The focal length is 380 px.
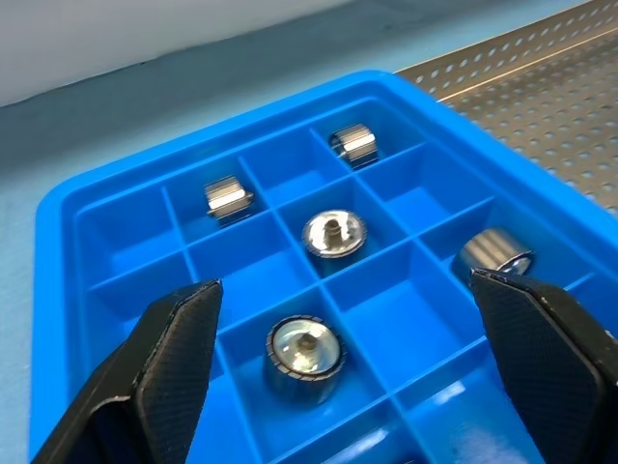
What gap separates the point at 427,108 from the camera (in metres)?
0.226

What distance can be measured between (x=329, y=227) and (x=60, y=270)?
13.0cm

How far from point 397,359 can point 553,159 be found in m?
0.187

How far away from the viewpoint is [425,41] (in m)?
0.402

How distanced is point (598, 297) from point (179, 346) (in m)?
0.172

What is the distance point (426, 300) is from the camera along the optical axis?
0.641ft

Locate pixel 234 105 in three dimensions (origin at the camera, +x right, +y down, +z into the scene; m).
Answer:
(-0.070, -0.121, 0.355)

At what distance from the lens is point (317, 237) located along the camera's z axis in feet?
0.675

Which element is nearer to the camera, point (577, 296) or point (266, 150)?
point (577, 296)

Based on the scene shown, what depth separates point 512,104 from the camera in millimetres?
308

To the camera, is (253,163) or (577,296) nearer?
(577,296)

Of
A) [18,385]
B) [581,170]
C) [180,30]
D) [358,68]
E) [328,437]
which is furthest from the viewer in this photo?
[180,30]

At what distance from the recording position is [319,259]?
0.665ft

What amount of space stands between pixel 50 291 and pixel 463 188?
0.213 metres

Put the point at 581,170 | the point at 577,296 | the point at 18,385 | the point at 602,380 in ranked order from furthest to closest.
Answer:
the point at 581,170, the point at 18,385, the point at 577,296, the point at 602,380

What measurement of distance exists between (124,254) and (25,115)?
0.854 ft

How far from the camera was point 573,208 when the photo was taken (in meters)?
0.163

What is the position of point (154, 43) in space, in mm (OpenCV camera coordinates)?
(-181, -224, 441)

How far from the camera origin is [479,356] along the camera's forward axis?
159 mm

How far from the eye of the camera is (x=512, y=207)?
186 mm

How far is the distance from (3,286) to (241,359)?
178mm

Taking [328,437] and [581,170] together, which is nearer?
[328,437]

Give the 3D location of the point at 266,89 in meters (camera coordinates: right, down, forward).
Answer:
(-0.042, -0.141, 0.367)
